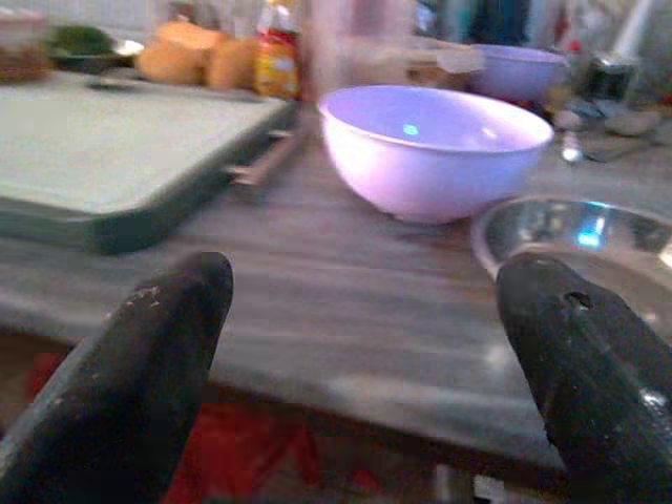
Query: 3cm: is the point at (639, 446) farther than that from the camera? (Y/N)
Result: Y
Query: What's the camera's distance to the point at (579, 481)? Tell me briefly.
Result: Somewhere near 6.9cm.
Query: The point at (207, 140) to the point at (579, 481), how far? Tell me briefly.
Result: Approximately 34.1cm.
